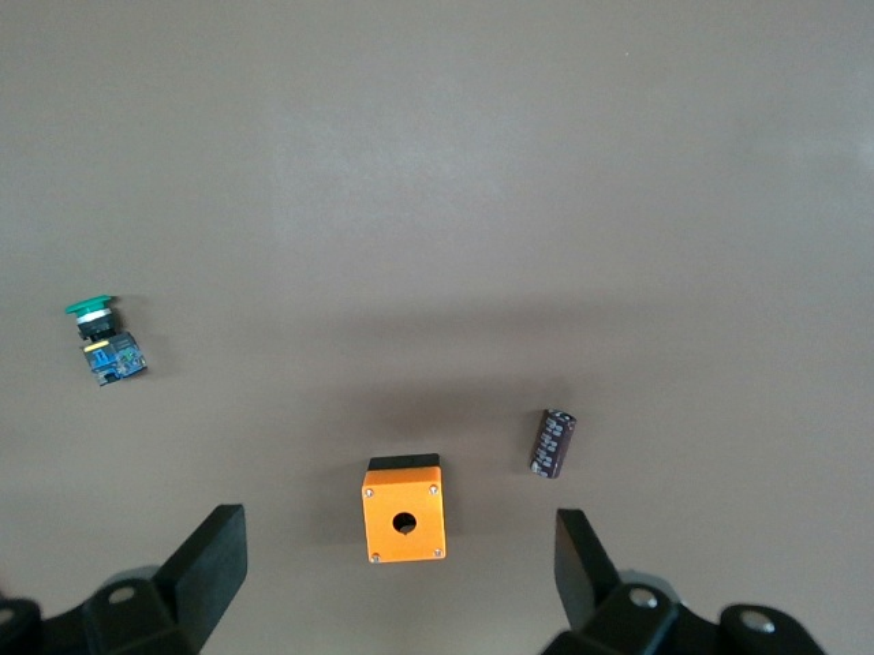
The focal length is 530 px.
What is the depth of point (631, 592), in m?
0.106
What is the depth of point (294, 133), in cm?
47.5
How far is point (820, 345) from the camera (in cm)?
52.4
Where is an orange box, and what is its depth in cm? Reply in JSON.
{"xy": [403, 509], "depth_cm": 48.0}
